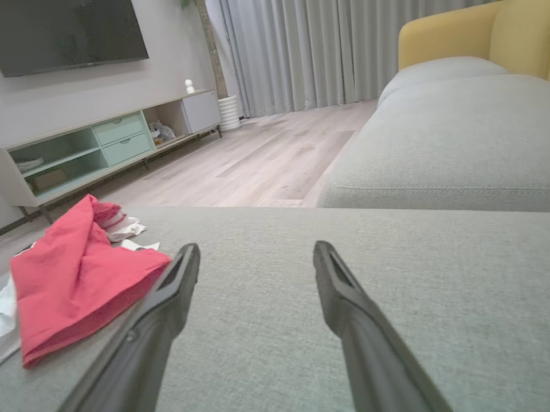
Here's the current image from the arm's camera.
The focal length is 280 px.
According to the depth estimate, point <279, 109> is 3.8 m from the camera.
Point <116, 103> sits 2.3 m from the camera.
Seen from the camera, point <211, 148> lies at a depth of 2.7 m.
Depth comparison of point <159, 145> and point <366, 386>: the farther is point <159, 145>.
